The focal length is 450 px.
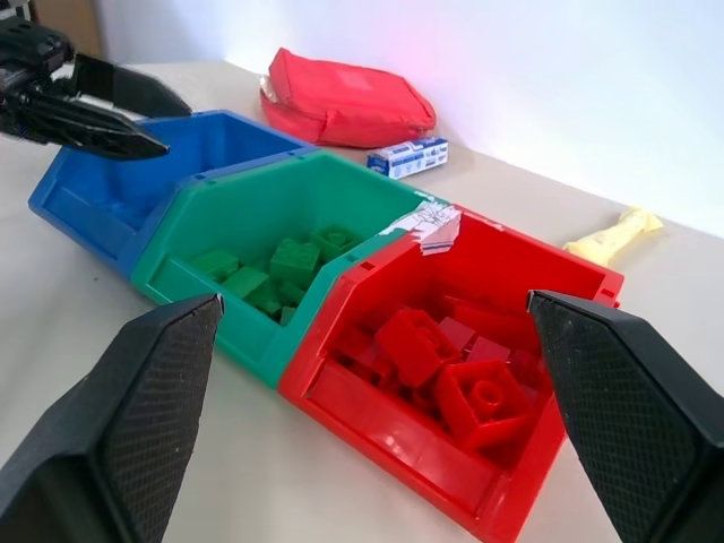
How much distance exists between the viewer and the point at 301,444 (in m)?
0.227

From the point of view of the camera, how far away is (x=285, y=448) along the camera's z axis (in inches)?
8.80

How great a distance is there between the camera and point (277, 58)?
0.675 metres

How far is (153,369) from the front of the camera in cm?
6.7

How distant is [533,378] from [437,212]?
0.124 metres

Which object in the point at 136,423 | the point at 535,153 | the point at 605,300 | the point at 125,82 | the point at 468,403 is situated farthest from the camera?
the point at 535,153

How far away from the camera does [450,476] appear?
18.8 cm

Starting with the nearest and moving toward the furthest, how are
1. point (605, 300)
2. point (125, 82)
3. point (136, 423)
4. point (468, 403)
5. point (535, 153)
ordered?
point (136, 423) < point (468, 403) < point (605, 300) < point (125, 82) < point (535, 153)

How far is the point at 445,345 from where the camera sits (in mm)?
219

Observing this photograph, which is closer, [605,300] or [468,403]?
[468,403]

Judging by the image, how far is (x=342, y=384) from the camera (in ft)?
0.707

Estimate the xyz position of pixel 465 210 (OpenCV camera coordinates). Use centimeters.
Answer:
(7.5, -4.1, 30.6)

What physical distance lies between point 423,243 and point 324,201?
0.112 meters

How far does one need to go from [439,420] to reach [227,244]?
18.0 centimetres

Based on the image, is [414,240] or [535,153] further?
[535,153]

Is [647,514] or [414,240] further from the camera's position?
[414,240]

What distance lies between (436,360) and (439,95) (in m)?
0.597

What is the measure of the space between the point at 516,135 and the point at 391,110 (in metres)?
0.197

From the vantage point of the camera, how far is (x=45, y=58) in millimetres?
254

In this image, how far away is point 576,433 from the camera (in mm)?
83

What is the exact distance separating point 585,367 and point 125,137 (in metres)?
0.274

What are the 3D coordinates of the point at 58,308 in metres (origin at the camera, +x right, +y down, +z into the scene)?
(-0.190, 0.024, 0.284)

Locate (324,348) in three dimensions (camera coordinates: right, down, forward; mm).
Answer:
(-16, 38, 220)
